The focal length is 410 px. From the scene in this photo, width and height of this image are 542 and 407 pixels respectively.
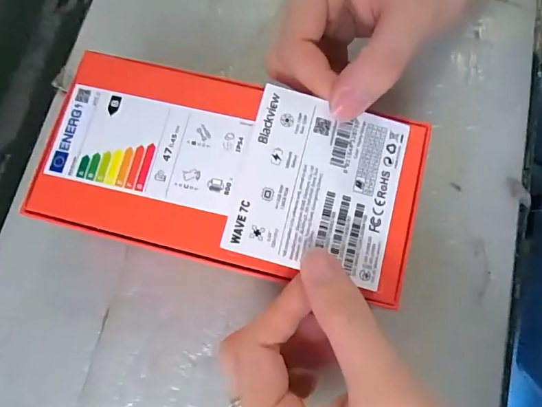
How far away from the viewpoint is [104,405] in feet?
0.744

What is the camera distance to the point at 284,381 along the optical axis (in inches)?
6.11

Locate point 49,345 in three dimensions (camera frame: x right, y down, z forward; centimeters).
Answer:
(-12.9, 8.2, 23.6)

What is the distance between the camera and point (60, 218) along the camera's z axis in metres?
0.192

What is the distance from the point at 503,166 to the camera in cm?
24.7

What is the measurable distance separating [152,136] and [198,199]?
1.56 inches

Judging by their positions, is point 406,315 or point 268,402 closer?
point 268,402

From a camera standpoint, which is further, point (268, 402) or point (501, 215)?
point (501, 215)

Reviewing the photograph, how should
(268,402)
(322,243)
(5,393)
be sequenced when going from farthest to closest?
(5,393) → (322,243) → (268,402)

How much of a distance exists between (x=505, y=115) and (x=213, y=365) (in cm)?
23.5

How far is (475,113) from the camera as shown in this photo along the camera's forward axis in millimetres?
257

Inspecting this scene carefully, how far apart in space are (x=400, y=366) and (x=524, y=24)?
0.252 m

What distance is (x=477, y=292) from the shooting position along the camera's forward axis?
0.753 ft

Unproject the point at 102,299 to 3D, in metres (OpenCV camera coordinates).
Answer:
(-0.100, 0.057, 0.239)

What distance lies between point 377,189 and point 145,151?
4.40 inches

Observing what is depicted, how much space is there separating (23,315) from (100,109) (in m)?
0.133

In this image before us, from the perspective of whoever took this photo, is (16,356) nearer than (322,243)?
No

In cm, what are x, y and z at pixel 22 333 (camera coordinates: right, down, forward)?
(-14.5, 7.6, 23.7)

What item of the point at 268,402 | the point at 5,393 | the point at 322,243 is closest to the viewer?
the point at 268,402

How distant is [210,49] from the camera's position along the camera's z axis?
0.275m

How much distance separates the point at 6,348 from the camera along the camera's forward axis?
0.774 ft

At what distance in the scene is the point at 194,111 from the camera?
20.0cm

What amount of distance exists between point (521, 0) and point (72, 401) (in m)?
0.376
